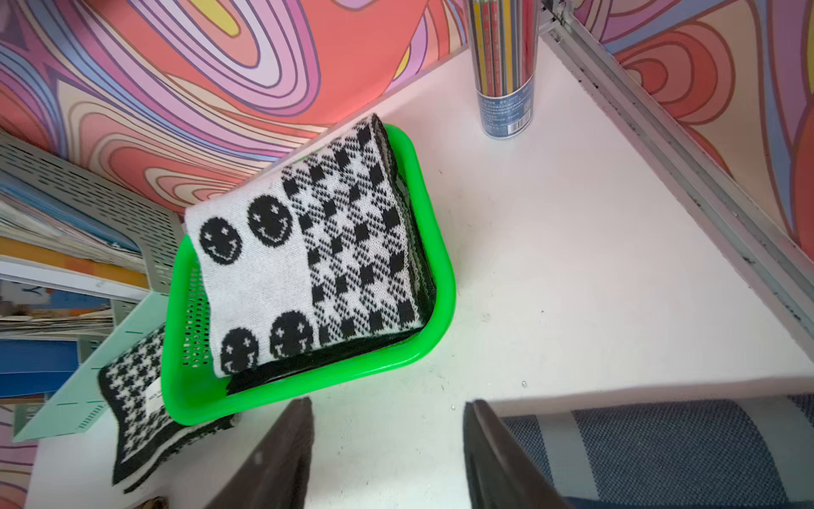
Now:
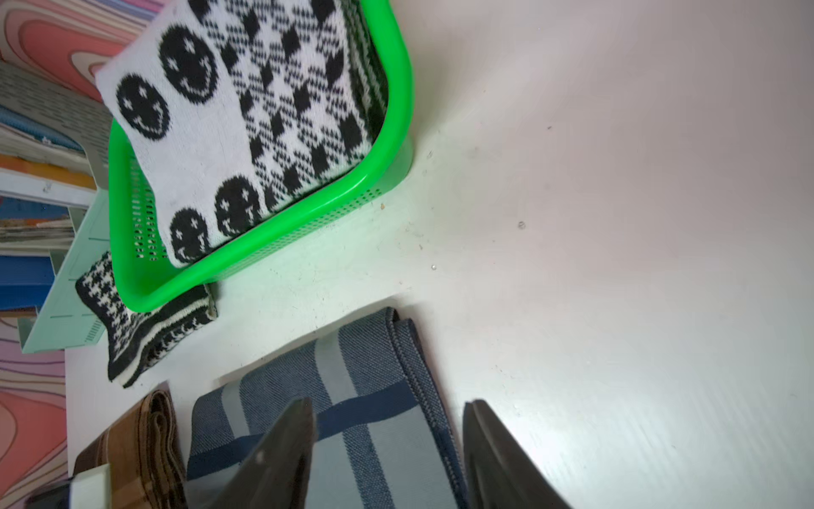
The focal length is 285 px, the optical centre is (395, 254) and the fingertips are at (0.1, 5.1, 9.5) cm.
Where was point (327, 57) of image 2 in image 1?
[391, 253]
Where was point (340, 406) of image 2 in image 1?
out of view
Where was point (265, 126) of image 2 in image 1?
[329, 280]
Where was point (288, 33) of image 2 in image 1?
[360, 225]
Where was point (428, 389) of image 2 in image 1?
out of view
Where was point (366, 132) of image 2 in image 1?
[418, 314]
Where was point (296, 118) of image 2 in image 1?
[359, 286]
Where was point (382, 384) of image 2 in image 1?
out of view
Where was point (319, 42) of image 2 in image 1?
[385, 240]
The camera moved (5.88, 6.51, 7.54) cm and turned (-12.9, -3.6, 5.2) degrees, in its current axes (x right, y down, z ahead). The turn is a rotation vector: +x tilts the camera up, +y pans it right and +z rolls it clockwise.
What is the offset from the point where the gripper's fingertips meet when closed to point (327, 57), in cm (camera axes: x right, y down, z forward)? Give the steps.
In image 1: (391, 253)
Lens distortion: small, but non-square pixels can throw off triangulation
Depth ≈ 20.2 cm
Right of the camera ≈ -4.8 cm
Down from the camera ≈ -13.0 cm
From the fingertips = (right, down, depth) - fingertips = (-4.8, -13.0, 20.2) - (0.1, 5.1, 9.5) = (-4.9, -18.1, 10.7) cm
Between the fingers? no
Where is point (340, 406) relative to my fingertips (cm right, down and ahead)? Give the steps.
In image 1: out of view, so can't triangulate
Depth ≈ 26.1 cm
Right of the camera ≈ -5.0 cm
Down from the camera ≈ 13.0 cm
From the fingertips = (right, down, depth) - fingertips = (-5.0, 13.0, 26.1) - (0.1, 5.1, 9.5) = (-5.1, 7.9, 16.6) cm
Between the fingers? no
